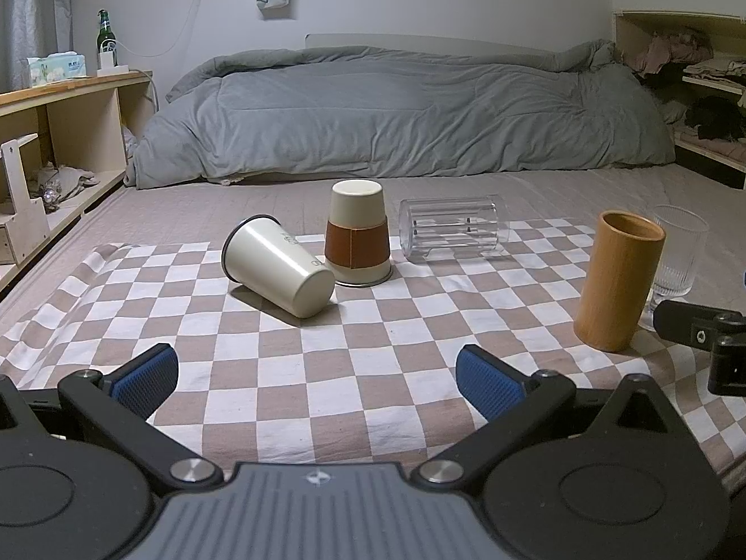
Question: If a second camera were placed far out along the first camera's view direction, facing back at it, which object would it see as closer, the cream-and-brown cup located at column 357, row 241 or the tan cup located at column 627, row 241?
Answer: The cream-and-brown cup

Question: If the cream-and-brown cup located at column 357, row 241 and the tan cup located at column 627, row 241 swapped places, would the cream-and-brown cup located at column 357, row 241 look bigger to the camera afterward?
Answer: Yes

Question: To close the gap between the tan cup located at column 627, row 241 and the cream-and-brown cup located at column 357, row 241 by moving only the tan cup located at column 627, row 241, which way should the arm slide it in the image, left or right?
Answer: Left

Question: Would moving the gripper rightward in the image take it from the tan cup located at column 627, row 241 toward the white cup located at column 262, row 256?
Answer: No

